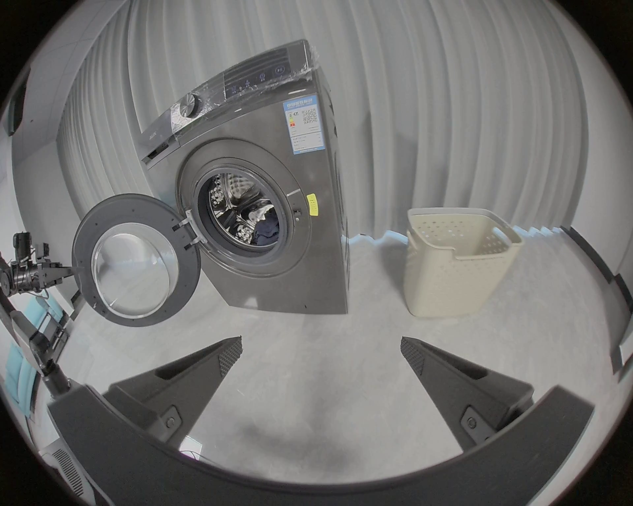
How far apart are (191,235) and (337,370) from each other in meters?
0.670

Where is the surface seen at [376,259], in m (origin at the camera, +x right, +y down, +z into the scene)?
(0.326, 0.036, 0.918)

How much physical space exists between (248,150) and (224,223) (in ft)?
1.217

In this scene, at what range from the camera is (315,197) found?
38.6cm

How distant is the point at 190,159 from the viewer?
1.199 feet

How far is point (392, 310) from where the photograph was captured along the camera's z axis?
64.9 cm

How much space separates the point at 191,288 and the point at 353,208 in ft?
2.928

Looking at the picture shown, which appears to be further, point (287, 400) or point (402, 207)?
point (402, 207)

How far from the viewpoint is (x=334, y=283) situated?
0.555 metres

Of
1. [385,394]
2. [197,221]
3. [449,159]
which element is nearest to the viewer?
[385,394]

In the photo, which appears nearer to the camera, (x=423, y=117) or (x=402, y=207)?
(x=423, y=117)

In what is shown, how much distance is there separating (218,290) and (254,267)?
30.5 centimetres

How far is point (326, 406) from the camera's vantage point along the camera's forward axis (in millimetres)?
414

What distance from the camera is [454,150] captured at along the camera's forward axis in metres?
0.647

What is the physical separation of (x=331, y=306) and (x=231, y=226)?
0.518 m

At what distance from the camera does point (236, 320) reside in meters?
0.741

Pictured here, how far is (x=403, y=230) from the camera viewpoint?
1.006m

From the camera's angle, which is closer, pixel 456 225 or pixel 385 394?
pixel 385 394

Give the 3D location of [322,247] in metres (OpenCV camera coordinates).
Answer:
(0.015, -0.014, 0.474)

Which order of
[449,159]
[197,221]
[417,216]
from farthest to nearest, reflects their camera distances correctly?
1. [449,159]
2. [417,216]
3. [197,221]

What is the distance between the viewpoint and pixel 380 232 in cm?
103.3

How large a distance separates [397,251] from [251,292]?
31.43 inches

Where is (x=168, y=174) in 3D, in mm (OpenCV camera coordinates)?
(-455, -240, 393)
